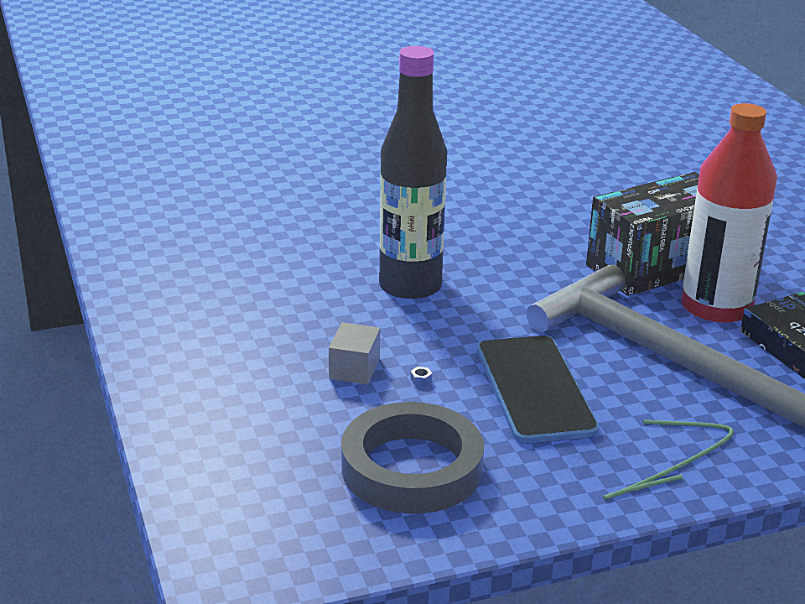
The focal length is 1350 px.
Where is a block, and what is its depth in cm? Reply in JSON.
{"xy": [354, 353], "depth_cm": 112.5}
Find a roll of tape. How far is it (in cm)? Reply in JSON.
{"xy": [406, 486], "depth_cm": 98.4}
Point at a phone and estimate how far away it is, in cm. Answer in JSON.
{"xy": [537, 390], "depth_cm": 112.1}
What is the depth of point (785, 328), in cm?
117.9
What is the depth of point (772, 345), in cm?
118.5
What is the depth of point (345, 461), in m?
1.014
